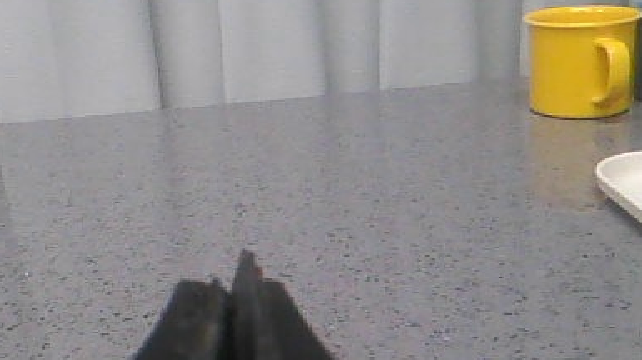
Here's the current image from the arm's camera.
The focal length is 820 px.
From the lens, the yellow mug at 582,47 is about 0.551 m away.
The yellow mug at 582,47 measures 0.067 m across.
